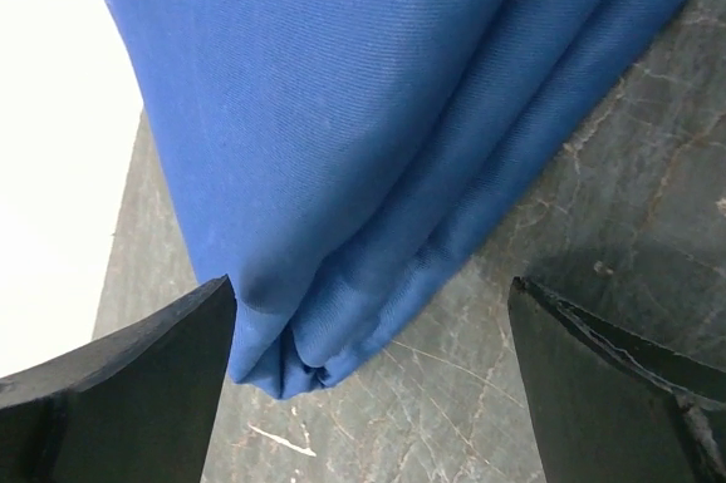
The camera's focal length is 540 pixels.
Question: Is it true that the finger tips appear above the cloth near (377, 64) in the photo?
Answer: No.

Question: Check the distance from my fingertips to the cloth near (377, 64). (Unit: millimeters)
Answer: 63 millimeters.

